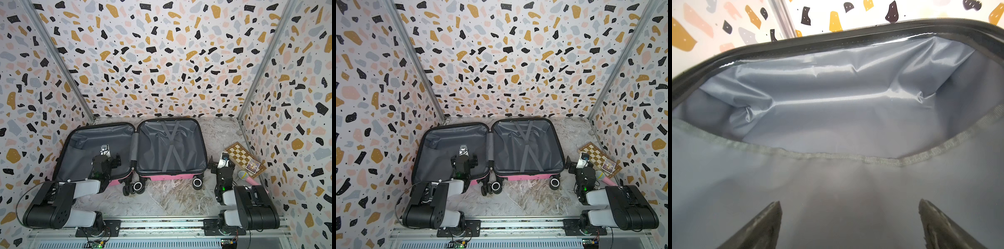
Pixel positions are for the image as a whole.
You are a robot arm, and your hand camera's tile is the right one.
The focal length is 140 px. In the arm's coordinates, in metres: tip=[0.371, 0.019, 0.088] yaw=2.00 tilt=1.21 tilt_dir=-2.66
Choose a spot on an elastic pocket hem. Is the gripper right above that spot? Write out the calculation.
Elastic pocket hem: pixel (826, 155)
Going straight down, the gripper lands at: (860, 229)
Gap right in the image ≈ -0.049 m
Gap up in the image ≈ 0.088 m
Image right, in the arm's axes = (cos(yaw), sin(yaw)) = (cos(2.00), sin(2.00)) = (-0.416, 0.909)
Image up, in the arm's axes = (-sin(yaw), cos(yaw)) = (-0.909, -0.416)
Move = gap right · image right + gap up · image up = -0.049 · (-0.416, 0.909) + 0.088 · (-0.909, -0.416) = (-0.060, -0.081) m
Goal = tip + move = (0.371, 0.019) + (-0.060, -0.081) = (0.311, -0.062) m
Length of the move = √((-0.060)² + (-0.081)²) = 0.101 m
Lined up (within 0.02 m)? 0.101 ≥ 0.02, so no
